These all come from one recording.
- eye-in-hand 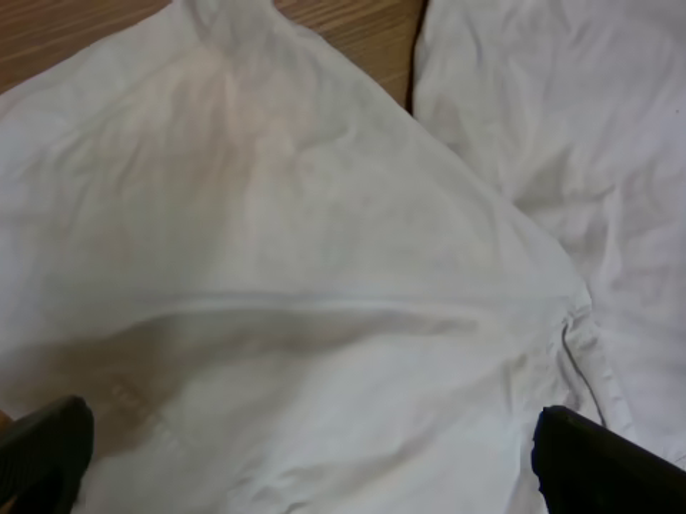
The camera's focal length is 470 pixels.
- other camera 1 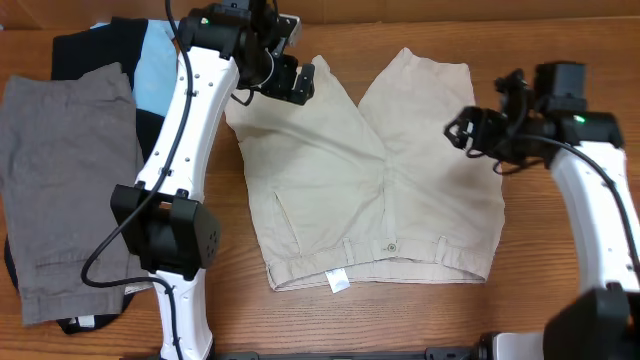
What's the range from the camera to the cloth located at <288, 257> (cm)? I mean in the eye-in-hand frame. Somewhere near 28.7 cm.
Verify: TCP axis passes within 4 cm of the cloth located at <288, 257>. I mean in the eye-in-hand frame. Nope
